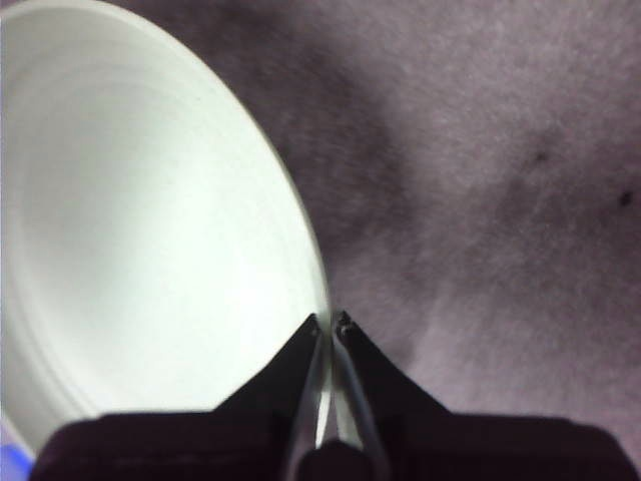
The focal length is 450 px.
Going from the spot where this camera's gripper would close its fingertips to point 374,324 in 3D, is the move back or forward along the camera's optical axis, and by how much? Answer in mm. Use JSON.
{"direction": "forward", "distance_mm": 24}

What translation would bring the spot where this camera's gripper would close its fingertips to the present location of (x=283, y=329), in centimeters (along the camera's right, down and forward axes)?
(-1.5, 0.5, 2.2)

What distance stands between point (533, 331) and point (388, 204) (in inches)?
2.32

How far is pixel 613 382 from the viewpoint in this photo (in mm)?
131

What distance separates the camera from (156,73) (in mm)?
149

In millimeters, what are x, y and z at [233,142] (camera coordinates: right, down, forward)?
(-31, -31, 147)

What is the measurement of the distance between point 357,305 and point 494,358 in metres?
0.047

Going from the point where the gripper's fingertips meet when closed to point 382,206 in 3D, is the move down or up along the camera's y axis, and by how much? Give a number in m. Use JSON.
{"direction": "up", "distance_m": 0.037}

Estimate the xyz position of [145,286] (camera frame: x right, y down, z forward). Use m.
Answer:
(-0.074, 0.019, 0.183)

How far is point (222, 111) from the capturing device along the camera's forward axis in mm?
144

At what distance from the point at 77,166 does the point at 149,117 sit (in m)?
0.045

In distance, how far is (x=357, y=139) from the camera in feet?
0.493

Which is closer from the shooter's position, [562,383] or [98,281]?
[562,383]

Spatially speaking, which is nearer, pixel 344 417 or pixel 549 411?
pixel 344 417

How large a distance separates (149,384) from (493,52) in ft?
0.593

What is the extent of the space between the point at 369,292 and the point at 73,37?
0.423 ft

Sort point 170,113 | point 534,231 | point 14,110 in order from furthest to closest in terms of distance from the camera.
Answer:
point 14,110
point 170,113
point 534,231

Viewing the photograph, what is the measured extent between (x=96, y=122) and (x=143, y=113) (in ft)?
0.076

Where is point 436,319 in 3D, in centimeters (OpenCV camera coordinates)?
(3.5, 2.6, 14.9)

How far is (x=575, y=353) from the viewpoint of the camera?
0.134 m

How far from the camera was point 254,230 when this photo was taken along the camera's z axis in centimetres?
15.5

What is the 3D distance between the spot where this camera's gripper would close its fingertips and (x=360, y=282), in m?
0.028

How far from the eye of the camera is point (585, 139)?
0.125m

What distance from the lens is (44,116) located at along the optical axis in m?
0.175

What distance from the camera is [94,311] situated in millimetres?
199

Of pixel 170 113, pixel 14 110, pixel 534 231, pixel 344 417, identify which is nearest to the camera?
pixel 344 417

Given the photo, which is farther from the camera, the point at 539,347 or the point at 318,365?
the point at 539,347
